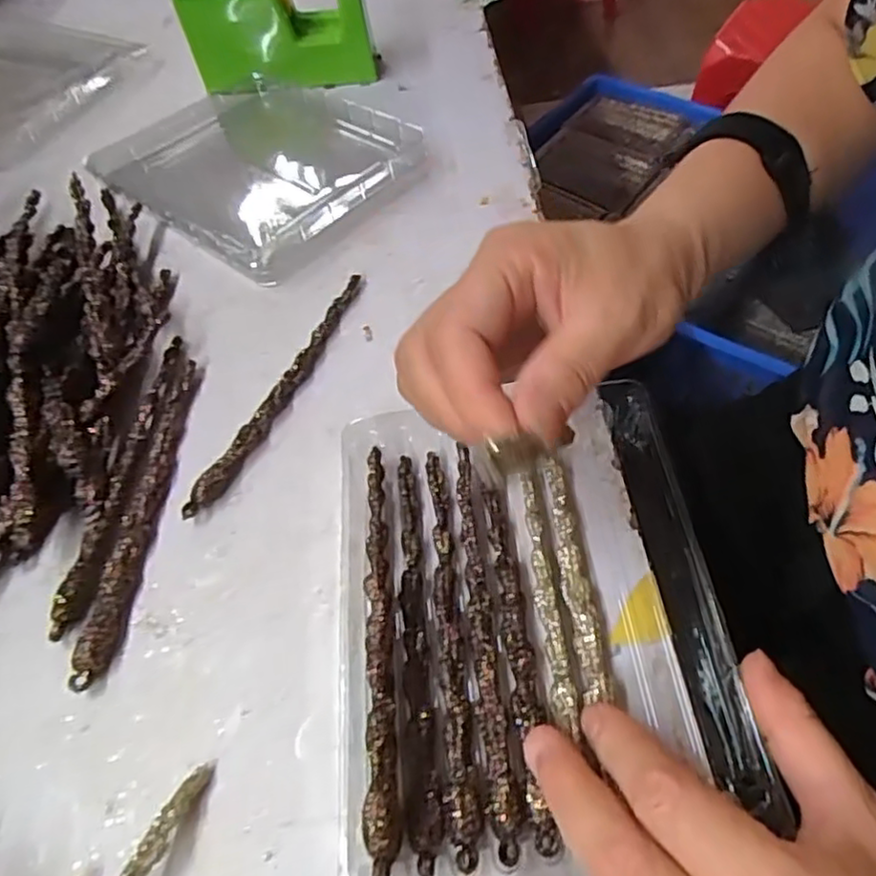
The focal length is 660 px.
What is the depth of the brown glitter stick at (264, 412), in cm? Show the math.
Endpoints: (364, 283), (185, 518)
Actual size: about 14.9 cm
Apparent size = sqrt((364 - 185)^2 + (518 - 283)^2) = 295 px
Distance from the camera = focal length * actual size / apparent size = 660 * 14.9 / 295 = 33.3 cm
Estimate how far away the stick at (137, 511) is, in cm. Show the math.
Endpoints: (198, 366), (80, 692)
Actual size: about 15.2 cm
Apparent size = sqrt((198 - 80)^2 + (692 - 366)^2) = 347 px
Distance from the camera = focal length * actual size / apparent size = 660 * 15.2 / 347 = 28.9 cm
